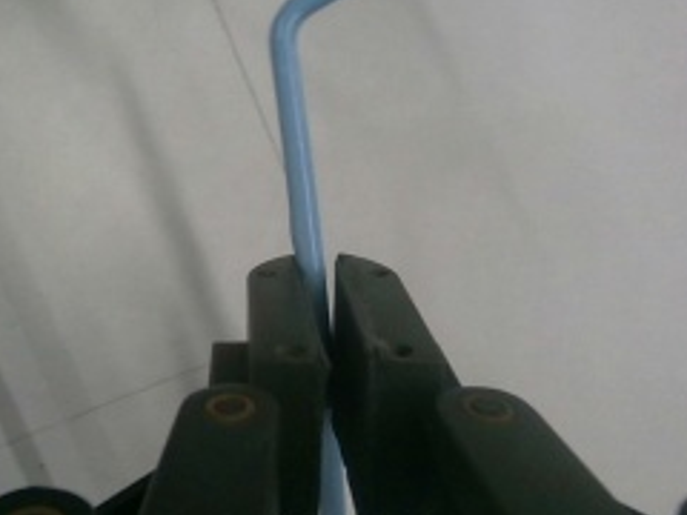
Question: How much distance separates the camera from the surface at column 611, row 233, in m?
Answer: Close to 0.184 m.

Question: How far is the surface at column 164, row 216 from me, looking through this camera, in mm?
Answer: The camera is 149 mm from the surface at column 164, row 216.

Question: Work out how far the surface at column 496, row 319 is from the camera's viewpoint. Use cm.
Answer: I'd estimate 17.0 cm.

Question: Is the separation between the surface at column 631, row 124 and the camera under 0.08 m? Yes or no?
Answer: No.

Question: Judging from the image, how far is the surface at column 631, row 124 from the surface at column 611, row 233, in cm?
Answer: My estimate is 3.3 cm.

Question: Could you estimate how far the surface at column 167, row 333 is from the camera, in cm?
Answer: Roughly 14.5 cm from the viewpoint.

